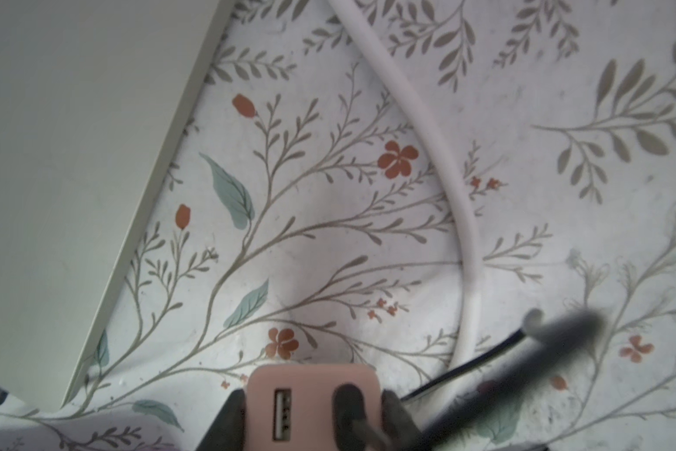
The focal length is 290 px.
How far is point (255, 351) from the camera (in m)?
0.138
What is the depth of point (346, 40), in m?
0.110
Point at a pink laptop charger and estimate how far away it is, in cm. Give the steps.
Location: (313, 417)
Opposite edges: (245, 418), (381, 417)
Span in the image = sqrt((381 - 245)**2 + (418 - 417)**2) = 136 px
Real span ~ 3.8 cm
Depth = focal length * real span / span in the image = 290 * 3.8 / 136 = 8.1 cm
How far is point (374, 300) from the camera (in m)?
0.129
